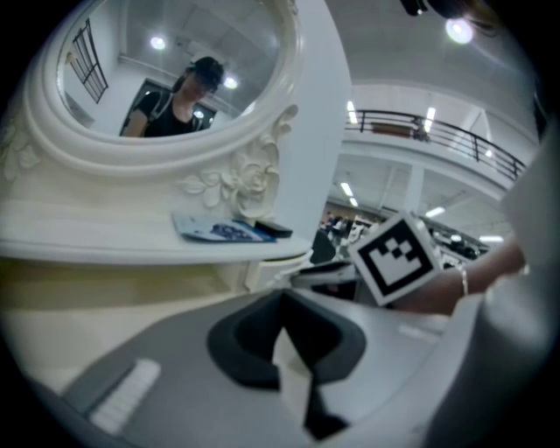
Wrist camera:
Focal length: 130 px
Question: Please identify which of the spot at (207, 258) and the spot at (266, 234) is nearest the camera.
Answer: the spot at (207, 258)

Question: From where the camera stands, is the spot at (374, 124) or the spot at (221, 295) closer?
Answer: the spot at (221, 295)

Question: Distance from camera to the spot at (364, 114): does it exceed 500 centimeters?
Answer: no

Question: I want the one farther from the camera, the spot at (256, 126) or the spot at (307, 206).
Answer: the spot at (307, 206)

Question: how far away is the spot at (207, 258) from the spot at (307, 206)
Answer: 52.8 centimeters

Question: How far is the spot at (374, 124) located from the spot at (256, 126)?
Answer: 345.8 centimeters

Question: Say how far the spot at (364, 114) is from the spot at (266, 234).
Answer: 372.2 centimeters

